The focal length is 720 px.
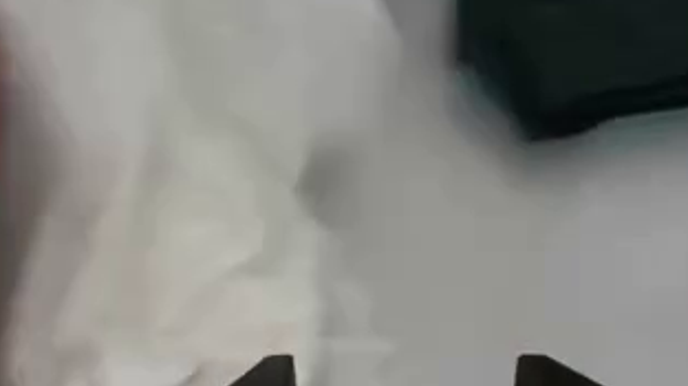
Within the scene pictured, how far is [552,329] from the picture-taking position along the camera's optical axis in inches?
21.20

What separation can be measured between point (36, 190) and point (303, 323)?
0.244 metres

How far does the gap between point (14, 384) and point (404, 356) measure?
0.922 feet

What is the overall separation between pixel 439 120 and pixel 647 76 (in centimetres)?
17.1

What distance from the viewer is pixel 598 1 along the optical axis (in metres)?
0.587

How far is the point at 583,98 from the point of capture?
21.49 inches

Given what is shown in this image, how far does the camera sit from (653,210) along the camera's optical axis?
1.966ft

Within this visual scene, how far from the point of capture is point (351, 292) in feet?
1.797

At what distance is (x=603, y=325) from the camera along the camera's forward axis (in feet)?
1.781

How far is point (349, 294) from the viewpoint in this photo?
54.7cm

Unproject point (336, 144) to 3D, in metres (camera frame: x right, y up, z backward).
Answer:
(-0.007, 0.040, -0.621)

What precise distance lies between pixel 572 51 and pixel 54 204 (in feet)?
1.390

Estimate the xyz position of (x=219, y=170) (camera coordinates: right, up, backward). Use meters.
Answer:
(-0.103, 0.017, -0.595)

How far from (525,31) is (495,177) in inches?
4.68

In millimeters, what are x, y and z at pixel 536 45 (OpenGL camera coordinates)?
(148, 112, -566)

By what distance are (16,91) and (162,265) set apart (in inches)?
8.60

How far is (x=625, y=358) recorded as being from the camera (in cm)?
52.9

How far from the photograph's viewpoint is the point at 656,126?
2.116ft
